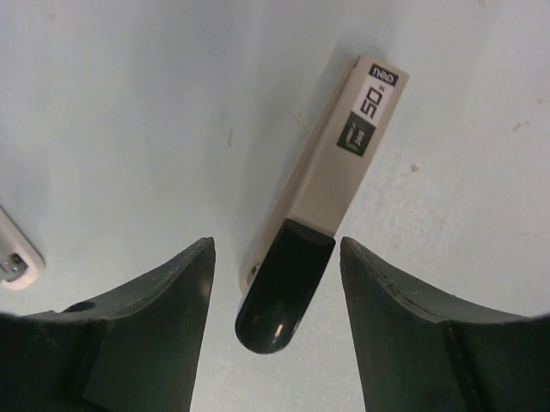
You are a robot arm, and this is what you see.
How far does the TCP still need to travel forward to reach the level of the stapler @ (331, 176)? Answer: 2.4 cm
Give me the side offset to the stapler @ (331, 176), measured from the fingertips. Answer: 2.5 cm right
